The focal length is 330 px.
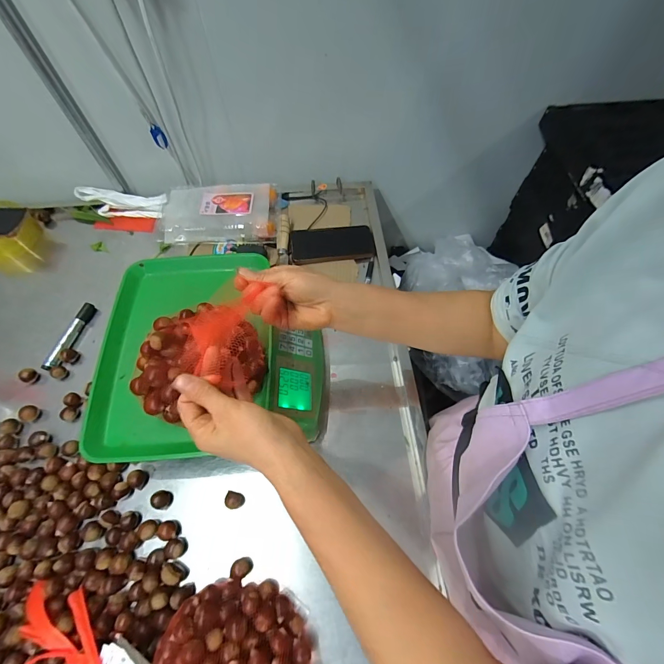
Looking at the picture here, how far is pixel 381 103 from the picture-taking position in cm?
72.3

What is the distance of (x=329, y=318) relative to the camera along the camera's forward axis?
358 millimetres

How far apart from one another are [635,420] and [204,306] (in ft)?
1.423

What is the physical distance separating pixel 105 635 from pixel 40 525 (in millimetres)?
161

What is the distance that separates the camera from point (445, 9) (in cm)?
47.8

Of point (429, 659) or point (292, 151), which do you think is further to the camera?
point (292, 151)

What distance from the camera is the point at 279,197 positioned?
709mm

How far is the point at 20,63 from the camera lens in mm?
497

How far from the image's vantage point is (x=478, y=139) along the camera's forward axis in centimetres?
76.1

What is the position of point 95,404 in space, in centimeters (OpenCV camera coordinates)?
(-29.0, 8.9, 40.4)

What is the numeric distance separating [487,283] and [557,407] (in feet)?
2.150

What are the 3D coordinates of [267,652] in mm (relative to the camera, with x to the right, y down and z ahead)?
(-70, 348, 357)

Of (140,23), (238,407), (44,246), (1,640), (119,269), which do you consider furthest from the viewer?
(44,246)

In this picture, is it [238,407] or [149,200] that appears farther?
[149,200]

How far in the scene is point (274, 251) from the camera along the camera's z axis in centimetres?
65.8

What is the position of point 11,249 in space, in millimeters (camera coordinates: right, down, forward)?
(-634, -164, 652)

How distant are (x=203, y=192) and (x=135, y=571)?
2.061ft

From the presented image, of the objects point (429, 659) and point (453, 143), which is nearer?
point (429, 659)

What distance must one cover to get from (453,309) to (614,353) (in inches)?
7.94

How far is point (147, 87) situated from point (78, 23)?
0.325ft

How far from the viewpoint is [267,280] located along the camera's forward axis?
0.353 meters

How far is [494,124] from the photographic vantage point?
72.7cm

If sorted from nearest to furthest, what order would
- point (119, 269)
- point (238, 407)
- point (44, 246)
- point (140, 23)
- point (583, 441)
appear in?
point (583, 441)
point (238, 407)
point (140, 23)
point (119, 269)
point (44, 246)
